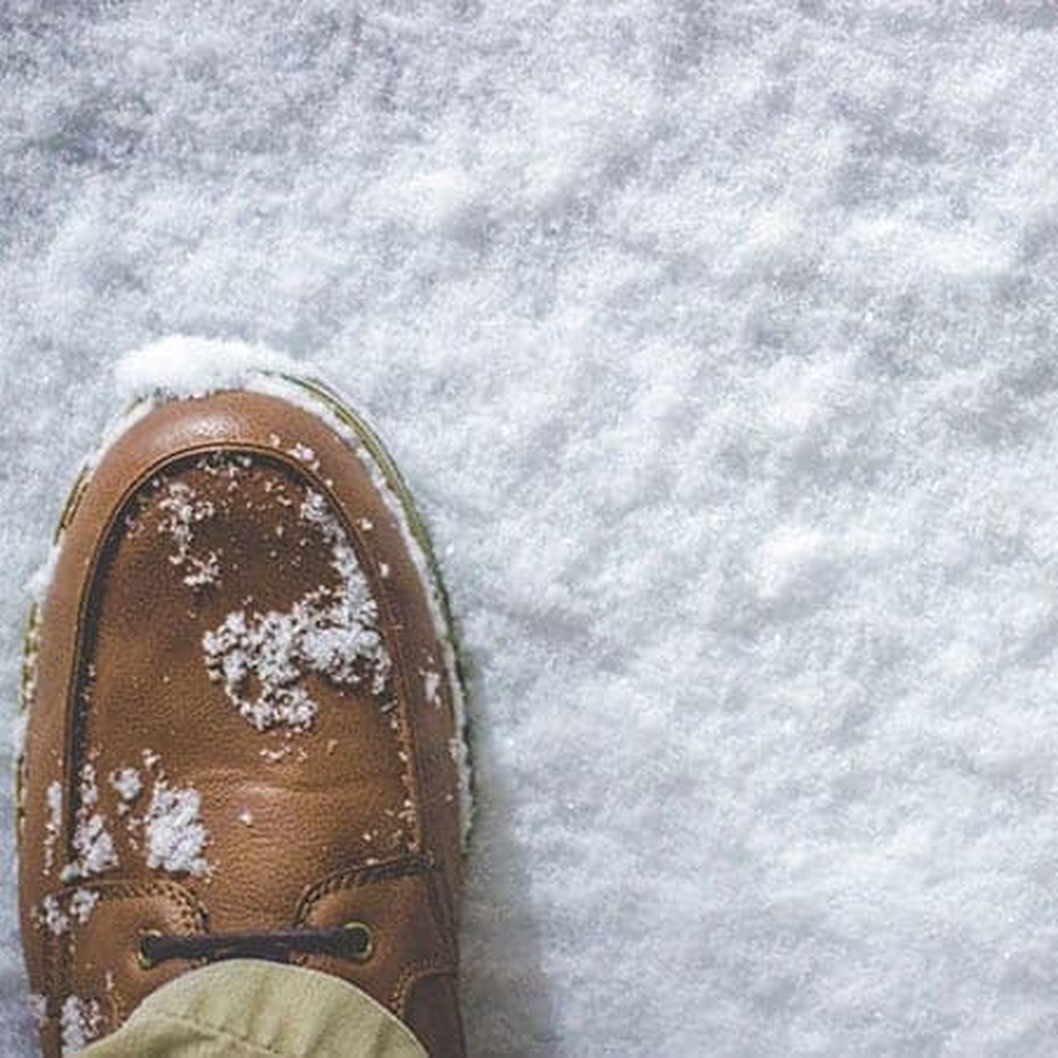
From the look of it, the dark brown shoelace seen at column 257, row 943 is 49.3 cm from the camera.
From the point at column 581, row 135 to the dark brown shoelace seen at column 257, row 943 it is 21.3 cm.
The depth of the point at column 240, row 55 is 52.7 cm.
The range from the camera to the point at column 581, row 135 is 52.6 cm.
The point at column 584, row 12 has a depth from the camera of 52.7 cm.
The distance between the lens and the point at column 527, row 537 is 53.0 cm.
